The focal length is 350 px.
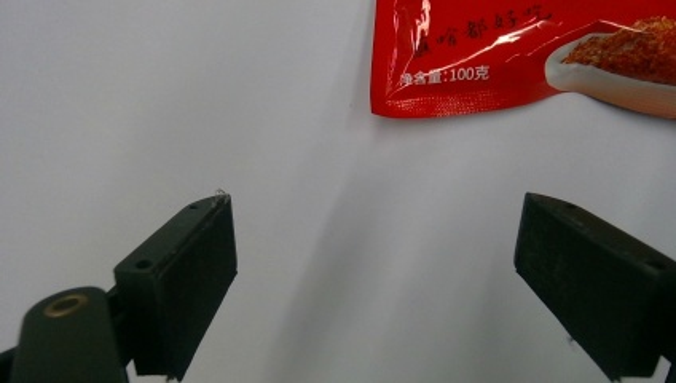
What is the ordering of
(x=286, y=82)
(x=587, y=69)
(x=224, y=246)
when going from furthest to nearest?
1. (x=286, y=82)
2. (x=587, y=69)
3. (x=224, y=246)

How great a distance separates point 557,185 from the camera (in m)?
0.151

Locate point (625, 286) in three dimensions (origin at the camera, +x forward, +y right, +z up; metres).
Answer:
(0.065, 0.054, -0.018)

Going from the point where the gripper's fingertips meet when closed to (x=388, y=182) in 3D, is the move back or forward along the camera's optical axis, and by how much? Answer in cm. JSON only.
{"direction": "forward", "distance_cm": 4.8}

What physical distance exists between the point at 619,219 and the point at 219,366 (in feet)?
0.623

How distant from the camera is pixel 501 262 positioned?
150 millimetres

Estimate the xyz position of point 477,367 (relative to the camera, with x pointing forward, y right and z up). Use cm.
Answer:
(14.6, 5.9, -7.5)

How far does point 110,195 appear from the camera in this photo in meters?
0.183

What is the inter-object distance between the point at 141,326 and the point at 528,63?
0.160 metres

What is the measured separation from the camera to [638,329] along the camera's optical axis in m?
0.063

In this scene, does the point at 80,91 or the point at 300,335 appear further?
the point at 80,91

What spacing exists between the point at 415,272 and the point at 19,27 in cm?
26.8

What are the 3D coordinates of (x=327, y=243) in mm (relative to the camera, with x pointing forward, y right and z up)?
(162, -5, -24)

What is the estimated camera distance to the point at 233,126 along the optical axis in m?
0.177

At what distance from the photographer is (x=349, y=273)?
15.9cm

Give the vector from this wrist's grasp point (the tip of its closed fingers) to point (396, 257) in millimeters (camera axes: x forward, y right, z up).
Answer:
(43, 17, -23)

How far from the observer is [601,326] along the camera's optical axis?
0.071m

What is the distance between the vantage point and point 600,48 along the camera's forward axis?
13.8 centimetres

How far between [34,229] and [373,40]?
20.6cm

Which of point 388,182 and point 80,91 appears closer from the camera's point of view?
point 388,182

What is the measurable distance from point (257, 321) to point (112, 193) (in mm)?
104

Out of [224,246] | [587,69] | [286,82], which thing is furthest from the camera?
[286,82]

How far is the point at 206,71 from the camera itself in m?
0.184

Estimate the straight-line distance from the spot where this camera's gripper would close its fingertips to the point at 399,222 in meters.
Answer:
0.049

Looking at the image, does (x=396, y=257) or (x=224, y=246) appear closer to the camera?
(x=224, y=246)

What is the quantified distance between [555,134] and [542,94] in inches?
0.74

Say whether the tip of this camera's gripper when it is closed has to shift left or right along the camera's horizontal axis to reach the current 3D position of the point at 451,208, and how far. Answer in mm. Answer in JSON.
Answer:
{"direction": "right", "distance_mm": 42}
